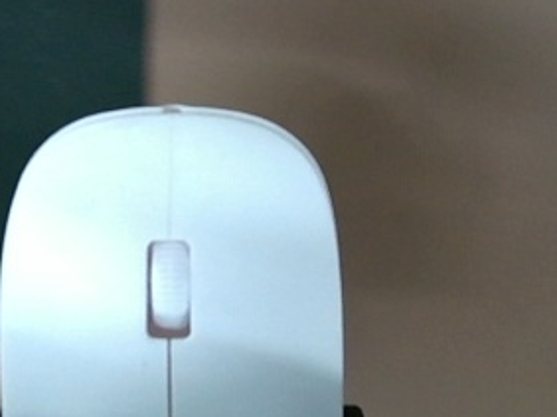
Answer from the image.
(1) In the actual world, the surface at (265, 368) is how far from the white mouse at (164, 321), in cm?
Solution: 2.0 cm
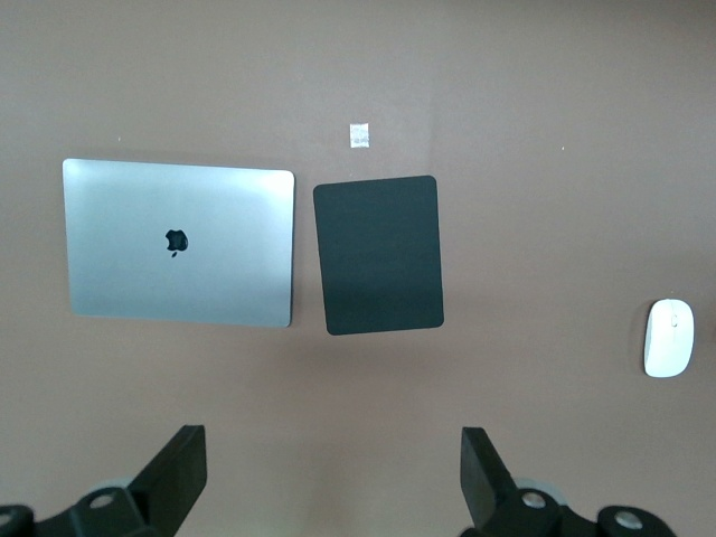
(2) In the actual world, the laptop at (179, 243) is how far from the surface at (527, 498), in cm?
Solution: 55.8 cm
